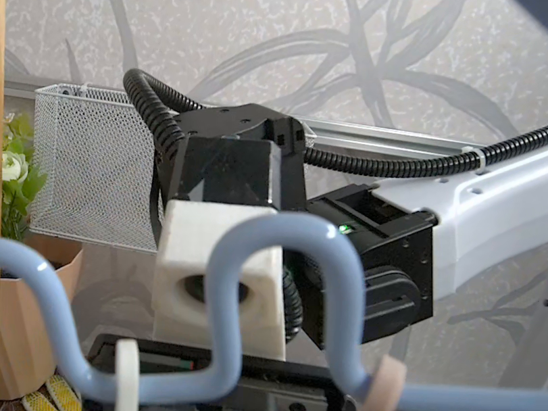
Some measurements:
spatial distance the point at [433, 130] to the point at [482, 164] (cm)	39.6
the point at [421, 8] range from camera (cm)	65.3
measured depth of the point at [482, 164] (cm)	32.4
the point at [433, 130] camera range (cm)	70.4
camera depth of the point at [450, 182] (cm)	31.2
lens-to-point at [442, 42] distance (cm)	67.0
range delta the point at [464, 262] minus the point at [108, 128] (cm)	-30.5
